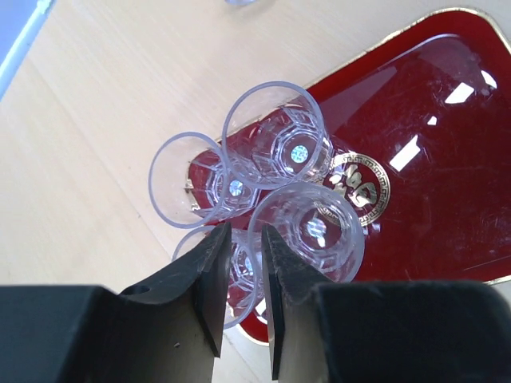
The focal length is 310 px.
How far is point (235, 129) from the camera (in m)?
0.244
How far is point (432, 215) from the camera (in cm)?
20.7
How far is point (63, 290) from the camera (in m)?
0.034
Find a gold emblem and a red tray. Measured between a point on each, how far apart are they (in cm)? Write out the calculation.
Gold emblem: at (354, 167), depth: about 23.0 cm
Red tray: at (419, 105), depth: about 21.3 cm
Offset across the image: about 5.8 cm
Depth offset = 23.0 - 21.3 = 1.7 cm
Distance = sqrt(offset across the image^2 + depth offset^2) = sqrt(5.8^2 + 1.7^2) = 6.0 cm
